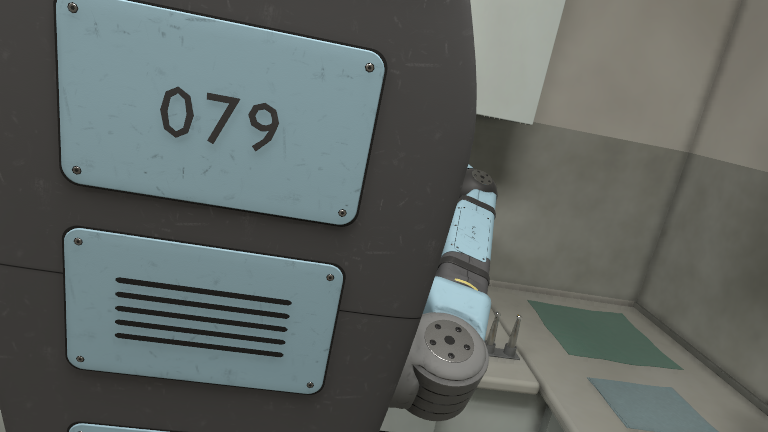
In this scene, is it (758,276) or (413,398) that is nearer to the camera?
(413,398)

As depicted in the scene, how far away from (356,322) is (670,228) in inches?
67.35

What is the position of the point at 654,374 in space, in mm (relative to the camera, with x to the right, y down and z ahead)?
(763, 447, 1468)

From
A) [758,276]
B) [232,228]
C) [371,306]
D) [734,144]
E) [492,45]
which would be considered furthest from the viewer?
[734,144]

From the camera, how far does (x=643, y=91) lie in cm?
175.4

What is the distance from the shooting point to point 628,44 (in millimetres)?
1705

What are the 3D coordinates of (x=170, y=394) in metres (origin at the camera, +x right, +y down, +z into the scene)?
(-0.216, 0.181, 0.527)

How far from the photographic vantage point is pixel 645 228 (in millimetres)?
1897

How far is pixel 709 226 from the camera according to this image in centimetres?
168.0

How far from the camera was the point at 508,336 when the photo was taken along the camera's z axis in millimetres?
1524

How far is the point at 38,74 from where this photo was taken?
1.316 ft

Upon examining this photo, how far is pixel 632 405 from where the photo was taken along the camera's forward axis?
128.0 centimetres

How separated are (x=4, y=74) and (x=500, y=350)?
4.189 ft

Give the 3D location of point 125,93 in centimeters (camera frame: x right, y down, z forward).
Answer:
(-20.3, -9.6, 40.8)

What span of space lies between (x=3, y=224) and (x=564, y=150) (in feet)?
5.431

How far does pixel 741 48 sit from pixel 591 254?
0.815 metres

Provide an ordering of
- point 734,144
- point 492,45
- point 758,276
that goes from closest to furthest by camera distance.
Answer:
point 492,45 < point 758,276 < point 734,144

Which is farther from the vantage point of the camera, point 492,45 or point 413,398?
point 492,45

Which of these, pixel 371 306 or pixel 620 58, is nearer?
pixel 371 306

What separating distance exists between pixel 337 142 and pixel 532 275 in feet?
5.277

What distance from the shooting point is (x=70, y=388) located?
516 millimetres

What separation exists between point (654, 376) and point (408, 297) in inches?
49.46

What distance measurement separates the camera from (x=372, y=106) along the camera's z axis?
425 millimetres
